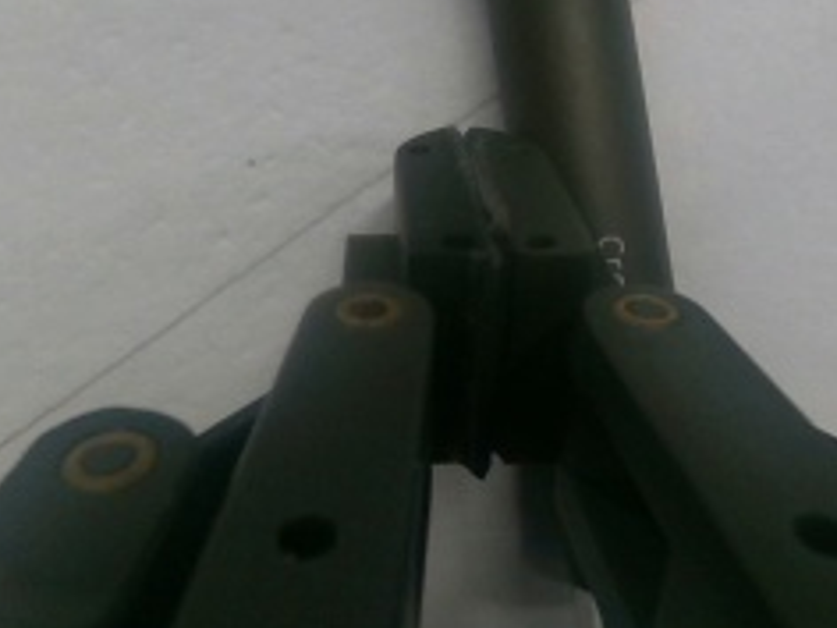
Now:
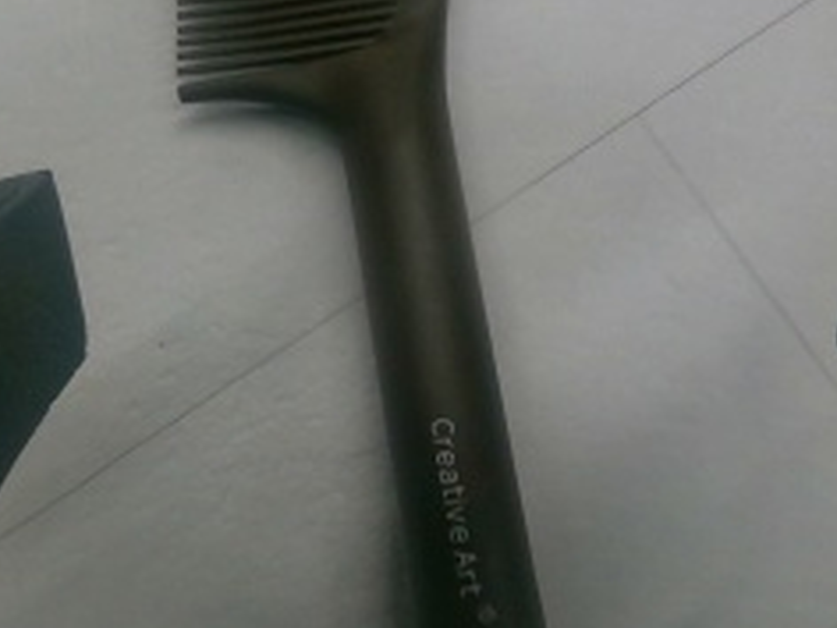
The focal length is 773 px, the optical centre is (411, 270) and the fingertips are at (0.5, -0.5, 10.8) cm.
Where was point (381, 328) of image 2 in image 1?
[528, 130]
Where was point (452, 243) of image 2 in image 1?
[609, 24]
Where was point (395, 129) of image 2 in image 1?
out of view
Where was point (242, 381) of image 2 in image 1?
[350, 204]
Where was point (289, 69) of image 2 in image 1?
out of view
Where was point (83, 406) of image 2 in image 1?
[164, 236]
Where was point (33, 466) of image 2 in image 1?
[111, 308]
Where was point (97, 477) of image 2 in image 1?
[186, 318]
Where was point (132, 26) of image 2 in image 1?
out of view
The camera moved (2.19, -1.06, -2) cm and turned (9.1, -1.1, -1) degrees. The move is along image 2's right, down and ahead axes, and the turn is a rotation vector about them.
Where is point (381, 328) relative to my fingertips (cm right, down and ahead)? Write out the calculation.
Same point in image 1: (528, 130)
Lens distortion: small
With the camera's turn undone = (528, 130) rotated by (-9.1, 1.1, 1) degrees = (543, 256)
Parallax in x = 543 - 381 = 162 px
Pixels from centre = 543 - 411 = 132 px
Depth = (focal length * move right - pixels from centre * move ahead) / parallax = (773 * 2.19 - 132 * (-2)) / 162 = (1692.87 - (-264)) / 162 = 1956.87 / 162 = 12.1 cm
Right of the camera = (x - centre x) * depth / focal length = (381 - 411) * 12.1 / 773 = -0.5 cm
Down from the camera = (y - centre y) * depth / focal length = (328 - 270) * 12.1 / 773 = 0.9 cm
Offset = (right, down, depth) - fingertips = (-0.5, 0.9, 12.1) - (0.5, -0.5, 10.8) = (-1.0, 1.4, 1.3) cm
Would closing now pinch that exact spot? maybe
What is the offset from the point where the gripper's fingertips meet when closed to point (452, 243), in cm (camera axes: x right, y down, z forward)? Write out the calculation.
Same point in image 1: (609, 24)
Lens distortion: small
With the camera's turn undone = (609, 24) rotated by (-9.1, 1.1, 1) degrees = (621, 156)
Parallax in x = 621 - 452 = 169 px
Pixels from centre = 621 - 411 = 210 px
Depth = (focal length * move right - pixels from centre * move ahead) / parallax = (773 * 2.19 - 210 * (-2)) / 169 = (1692.87 - (-420)) / 169 = 2112.87 / 169 = 12.5 cm
Right of the camera = (x - centre x) * depth / focal length = (452 - 411) * 12.5 / 773 = 0.7 cm
Down from the camera = (y - centre y) * depth / focal length = (243 - 270) * 12.5 / 773 = -0.4 cm
Offset = (right, down, depth) - fingertips = (0.7, -0.4, 12.5) - (0.5, -0.5, 10.8) = (0.2, 0.1, 1.7) cm
Would closing now pinch that exact spot? no
